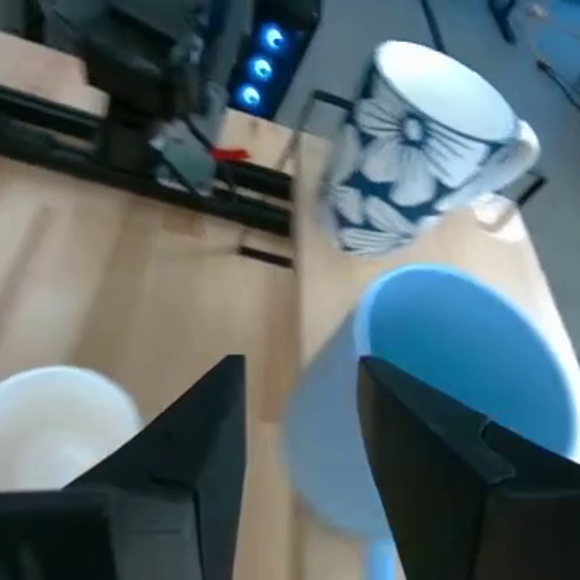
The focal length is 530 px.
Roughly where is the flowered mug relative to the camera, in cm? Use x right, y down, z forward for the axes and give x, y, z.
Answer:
(8.2, -6.7, 24.9)
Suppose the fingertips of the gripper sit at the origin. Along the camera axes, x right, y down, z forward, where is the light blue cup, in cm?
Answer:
(5.2, -0.4, 8.5)
